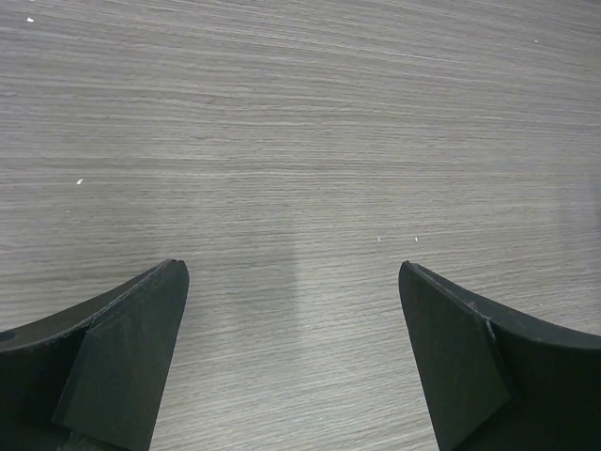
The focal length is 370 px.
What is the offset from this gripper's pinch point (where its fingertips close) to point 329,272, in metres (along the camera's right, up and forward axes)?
(0.023, -0.014, 0.112)

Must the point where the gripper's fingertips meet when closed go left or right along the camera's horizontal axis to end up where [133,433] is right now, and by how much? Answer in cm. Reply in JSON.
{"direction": "left", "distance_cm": 4.4}

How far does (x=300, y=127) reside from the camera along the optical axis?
269mm

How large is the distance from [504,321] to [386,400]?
206 millimetres

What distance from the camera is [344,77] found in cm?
28.9

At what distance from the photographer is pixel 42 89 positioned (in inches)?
8.46

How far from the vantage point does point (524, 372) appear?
70mm

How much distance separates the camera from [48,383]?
0.221 feet

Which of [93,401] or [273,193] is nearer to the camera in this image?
[93,401]

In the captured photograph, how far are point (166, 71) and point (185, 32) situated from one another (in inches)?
1.29

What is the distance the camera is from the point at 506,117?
0.346 meters

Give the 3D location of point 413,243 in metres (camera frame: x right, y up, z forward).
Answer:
(0.088, -0.013, 0.290)

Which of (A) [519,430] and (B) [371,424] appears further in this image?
(B) [371,424]

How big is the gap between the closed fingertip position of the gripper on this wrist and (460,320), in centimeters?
7.0

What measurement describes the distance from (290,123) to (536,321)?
215 mm

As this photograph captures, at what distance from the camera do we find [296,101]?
0.271m

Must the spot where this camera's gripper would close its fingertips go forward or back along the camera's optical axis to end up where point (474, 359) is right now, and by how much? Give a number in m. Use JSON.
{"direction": "back", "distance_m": 0.060}

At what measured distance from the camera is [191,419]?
0.218 metres

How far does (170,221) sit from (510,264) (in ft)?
0.931

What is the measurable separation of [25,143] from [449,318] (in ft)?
0.776

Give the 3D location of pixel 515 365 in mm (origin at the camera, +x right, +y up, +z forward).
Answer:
(43, -27, 73)

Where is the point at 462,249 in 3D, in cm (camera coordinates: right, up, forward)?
(13.4, -1.8, 30.6)

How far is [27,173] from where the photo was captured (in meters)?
0.206

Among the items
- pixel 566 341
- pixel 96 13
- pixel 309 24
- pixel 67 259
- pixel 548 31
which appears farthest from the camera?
pixel 548 31

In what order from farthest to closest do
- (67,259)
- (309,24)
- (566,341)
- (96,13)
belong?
1. (309,24)
2. (96,13)
3. (67,259)
4. (566,341)

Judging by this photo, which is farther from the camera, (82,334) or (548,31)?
(548,31)

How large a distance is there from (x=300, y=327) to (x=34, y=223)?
170mm
